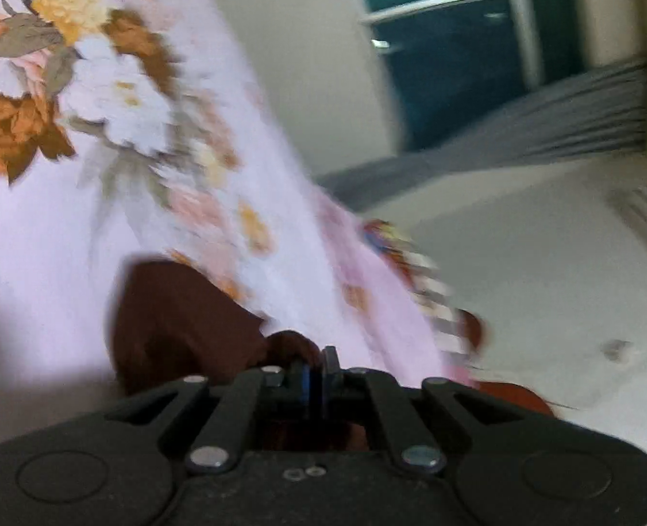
Input: How far does the patterned cloth near column 422, row 269 lie from the point of view of this shot (cm)? Roughly is fine.
Output: 116 centimeters
Input: What distance is the pink floral bedsheet near column 85, row 86 from the camera at (cm)? Roughly is fine.
Output: 19 centimeters
Input: So is the pale floor near column 543, row 279 further from the camera than 300 centimeters, would you say? Write 1 for yes and 0 for no.
Output: 0
Input: What's the distance from my viewpoint to pixel column 368, row 239 (cm)? Roughly is fine.
Output: 109 centimeters
